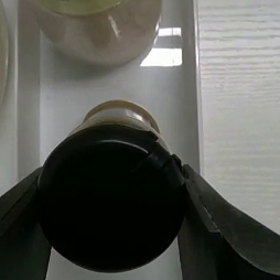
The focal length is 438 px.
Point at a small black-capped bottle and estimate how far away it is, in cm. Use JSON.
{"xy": [107, 209], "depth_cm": 12.0}
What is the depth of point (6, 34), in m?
0.211
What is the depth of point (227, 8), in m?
0.231
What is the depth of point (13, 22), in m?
0.230
